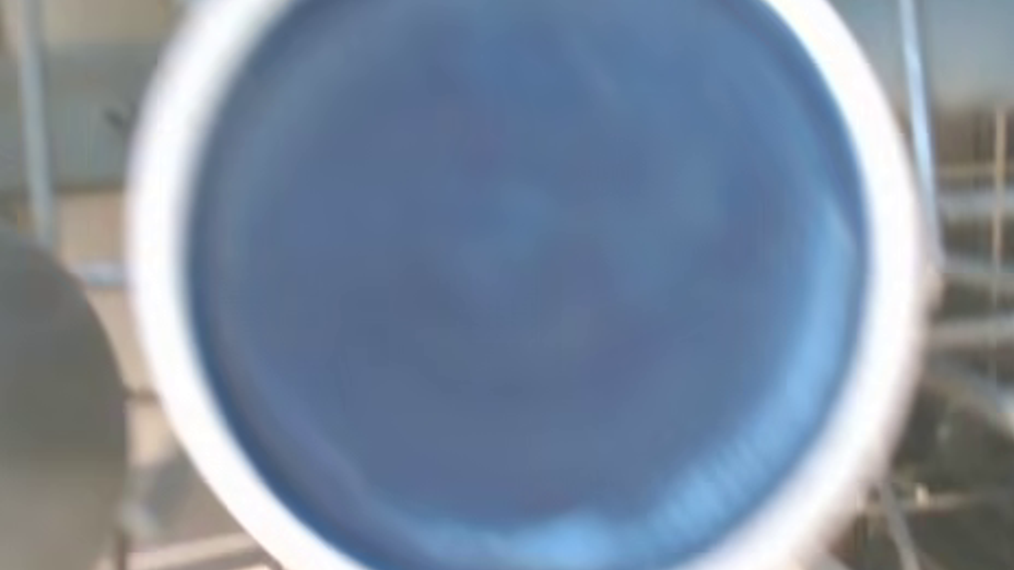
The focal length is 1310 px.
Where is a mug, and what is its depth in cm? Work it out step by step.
Location: (532, 285)
Opposite edges: (282, 559), (861, 57)
Apparent size = √((861 − 282)² + (559 − 57)²) = 766 px
True size ≈ 8.0 cm
Distance from the camera = focal length × true size / apparent size = 1310 × 8.0 / 766 = 13.7 cm
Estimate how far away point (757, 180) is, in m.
0.141
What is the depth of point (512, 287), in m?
0.146
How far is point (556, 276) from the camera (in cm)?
14.5
